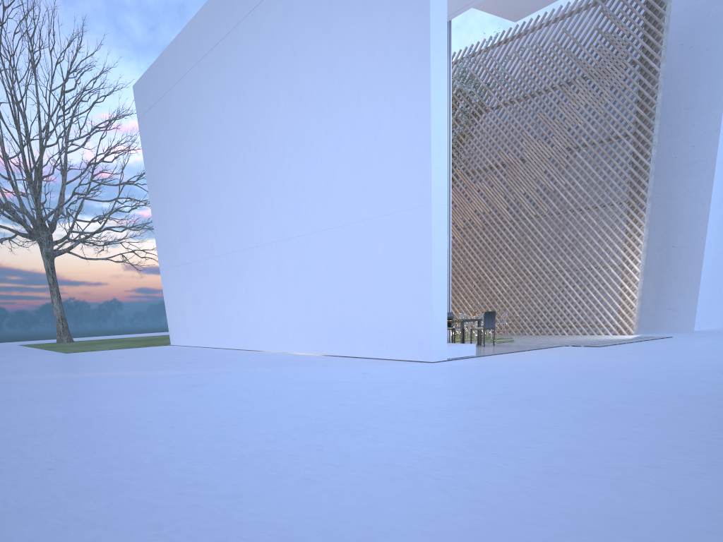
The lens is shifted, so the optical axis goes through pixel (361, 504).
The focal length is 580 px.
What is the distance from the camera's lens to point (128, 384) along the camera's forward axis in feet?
16.8

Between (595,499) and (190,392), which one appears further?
(190,392)

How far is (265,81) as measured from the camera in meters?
6.84

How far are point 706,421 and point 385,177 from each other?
431 centimetres

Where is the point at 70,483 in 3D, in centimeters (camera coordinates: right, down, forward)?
(-104, -7, 208)

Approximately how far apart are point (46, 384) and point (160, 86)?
6.69 metres

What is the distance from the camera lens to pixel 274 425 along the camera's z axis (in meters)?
2.97

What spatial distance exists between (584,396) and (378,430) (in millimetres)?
1392

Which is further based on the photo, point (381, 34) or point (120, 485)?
point (381, 34)

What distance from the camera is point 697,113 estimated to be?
7614 mm

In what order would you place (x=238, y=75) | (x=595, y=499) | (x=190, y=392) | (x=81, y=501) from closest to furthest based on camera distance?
(x=595, y=499) → (x=81, y=501) → (x=190, y=392) → (x=238, y=75)

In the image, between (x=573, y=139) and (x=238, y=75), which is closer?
(x=238, y=75)

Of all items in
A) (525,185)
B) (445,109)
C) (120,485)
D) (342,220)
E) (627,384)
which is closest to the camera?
(120,485)

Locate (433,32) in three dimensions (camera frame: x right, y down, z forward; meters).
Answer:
(0.60, -3.90, 4.80)

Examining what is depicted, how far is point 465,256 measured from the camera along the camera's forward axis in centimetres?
958

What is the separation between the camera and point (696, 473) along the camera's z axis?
184cm

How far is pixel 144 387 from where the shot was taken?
16.0 ft

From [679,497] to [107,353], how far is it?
996 cm

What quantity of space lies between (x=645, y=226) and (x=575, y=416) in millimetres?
6352

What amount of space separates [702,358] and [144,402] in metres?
4.48

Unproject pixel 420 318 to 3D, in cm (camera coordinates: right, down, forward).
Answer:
(57, -180, 563)

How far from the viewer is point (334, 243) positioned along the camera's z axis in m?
6.47

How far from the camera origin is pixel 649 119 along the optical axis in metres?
7.16
